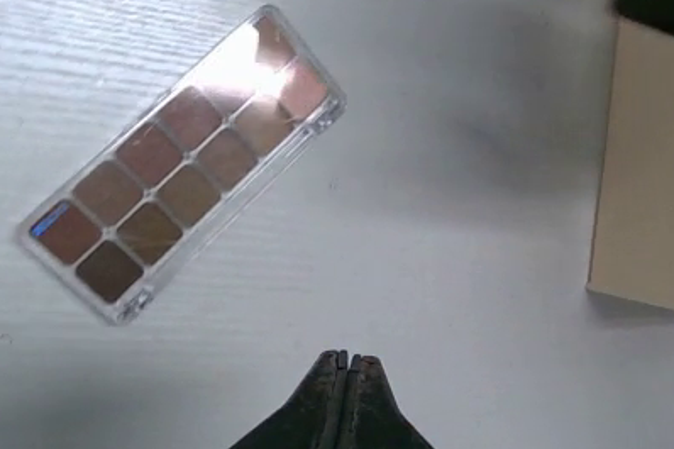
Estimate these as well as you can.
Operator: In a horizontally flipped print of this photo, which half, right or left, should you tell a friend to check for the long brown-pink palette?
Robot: Right.
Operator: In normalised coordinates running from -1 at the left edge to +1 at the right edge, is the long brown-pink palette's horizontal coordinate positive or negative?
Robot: Negative.
